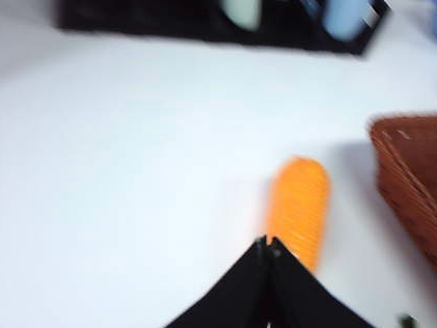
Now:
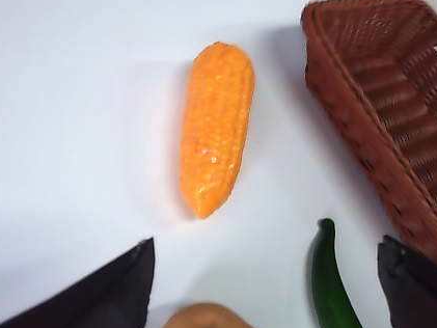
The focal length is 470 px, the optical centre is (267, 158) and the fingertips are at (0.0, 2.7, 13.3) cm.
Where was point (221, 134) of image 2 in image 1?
[300, 232]
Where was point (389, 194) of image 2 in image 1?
out of view
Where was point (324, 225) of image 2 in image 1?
[406, 325]
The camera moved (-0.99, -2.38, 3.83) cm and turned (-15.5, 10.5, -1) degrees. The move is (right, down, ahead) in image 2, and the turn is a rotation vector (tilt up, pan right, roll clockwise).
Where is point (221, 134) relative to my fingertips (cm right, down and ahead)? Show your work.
Same point in image 1: (300, 232)
Lens distortion: small
Without the rotation = (300, 232) rotated by (15.5, -10.5, 1) degrees = (213, 104)
Shift in y = 104 − 134 = -30 px
Pixels from centre = 104 − 158 = -54 px
Depth = (focal length × move down − pixels from centre × move ahead) ÷ shift = (470 × (-2.38) − (-54) × 3.83) ÷ (-30) = (-1118.6 − (-206.82)) ÷ (-30) = -911.78 ÷ (-30) = 30.4 cm
Right of the camera = (x − centre x) × depth ÷ focal length = (221 − 267) × 30.4 ÷ 470 = -3.0 cm
Down from the camera = (y − centre y) × depth ÷ focal length = (134 − 158) × 30.4 ÷ 470 = -1.6 cm
From the fingertips = (right, down, depth) − fingertips = (-3.0, -1.6, 30.4) − (0.0, 2.7, 13.3) = (-3.0, -4.3, 17.1) cm
Between the fingers? no
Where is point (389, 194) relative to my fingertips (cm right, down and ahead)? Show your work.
Same point in image 1: out of view, so can't triangulate
Depth by eye ≈ 34.2 cm
Right of the camera = (x − centre x) × depth ÷ focal length = (389 − 267) × 34.2 ÷ 470 = 8.9 cm
Down from the camera = (y − centre y) × depth ÷ focal length = (194 − 158) × 34.2 ÷ 470 = 2.6 cm
From the fingertips = (right, down, depth) − fingertips = (8.9, 2.6, 34.2) − (0.0, 2.7, 13.3) = (8.9, -0.1, 20.9) cm
Between the fingers? no
